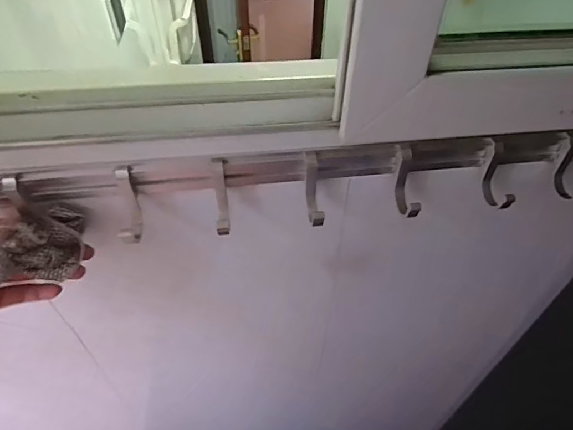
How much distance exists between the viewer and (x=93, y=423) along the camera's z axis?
0.989 m

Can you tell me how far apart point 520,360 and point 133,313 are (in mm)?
586

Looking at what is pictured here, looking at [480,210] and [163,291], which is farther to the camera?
[480,210]

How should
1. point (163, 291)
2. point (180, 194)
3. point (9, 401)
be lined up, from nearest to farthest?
point (180, 194), point (163, 291), point (9, 401)

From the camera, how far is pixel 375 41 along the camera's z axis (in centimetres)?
27.4

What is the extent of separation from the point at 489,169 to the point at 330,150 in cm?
14.4

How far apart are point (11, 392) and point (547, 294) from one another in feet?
3.301

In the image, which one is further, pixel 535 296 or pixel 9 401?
pixel 9 401

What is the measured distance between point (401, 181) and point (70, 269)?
28.3 cm

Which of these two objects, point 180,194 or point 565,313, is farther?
point 565,313

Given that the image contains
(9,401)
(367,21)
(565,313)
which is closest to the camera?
(367,21)

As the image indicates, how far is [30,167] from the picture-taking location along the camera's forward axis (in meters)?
0.334

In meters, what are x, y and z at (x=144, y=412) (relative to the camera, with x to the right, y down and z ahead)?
(-0.328, 0.457, 1.027)

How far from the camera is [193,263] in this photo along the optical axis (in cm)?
46.3

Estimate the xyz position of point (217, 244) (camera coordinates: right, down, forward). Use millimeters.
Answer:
(-69, 29, 440)

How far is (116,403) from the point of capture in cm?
101.3

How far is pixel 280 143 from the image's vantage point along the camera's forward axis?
1.133ft

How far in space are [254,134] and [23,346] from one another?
84.6 cm

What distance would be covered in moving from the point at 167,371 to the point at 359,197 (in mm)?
823

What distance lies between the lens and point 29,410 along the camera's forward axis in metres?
0.933

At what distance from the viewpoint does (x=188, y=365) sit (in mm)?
1044

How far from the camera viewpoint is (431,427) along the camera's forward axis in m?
1.092

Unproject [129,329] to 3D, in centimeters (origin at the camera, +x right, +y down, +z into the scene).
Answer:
(-19.0, 13.9, 53.7)
